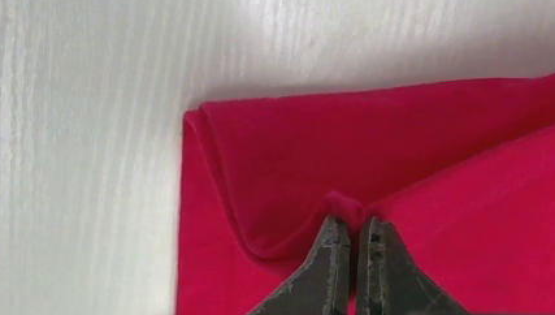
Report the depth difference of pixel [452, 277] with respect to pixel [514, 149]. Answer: 4.2 centimeters
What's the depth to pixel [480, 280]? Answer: 24.0 centimeters
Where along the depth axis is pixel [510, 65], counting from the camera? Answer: 20.3 centimeters
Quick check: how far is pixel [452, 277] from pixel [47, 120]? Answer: 16.6 centimeters
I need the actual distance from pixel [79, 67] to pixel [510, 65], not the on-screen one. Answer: 14.8 centimeters
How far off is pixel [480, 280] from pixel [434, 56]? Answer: 10.7 centimeters
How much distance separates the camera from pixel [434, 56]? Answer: 19.6 centimeters
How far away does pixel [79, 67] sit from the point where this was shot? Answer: 17.9 centimeters
